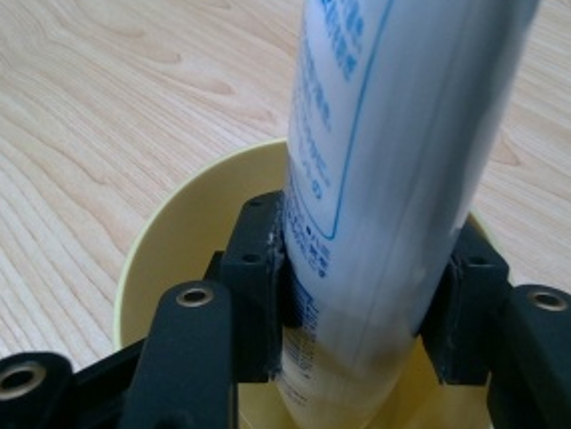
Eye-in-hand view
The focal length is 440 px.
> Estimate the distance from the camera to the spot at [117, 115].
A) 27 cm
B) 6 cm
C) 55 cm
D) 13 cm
A) 27 cm
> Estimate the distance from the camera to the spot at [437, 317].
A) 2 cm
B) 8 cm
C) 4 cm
B) 8 cm
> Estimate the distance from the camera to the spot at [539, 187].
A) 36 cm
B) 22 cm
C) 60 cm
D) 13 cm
B) 22 cm
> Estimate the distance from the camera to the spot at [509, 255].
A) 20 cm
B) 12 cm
A) 20 cm
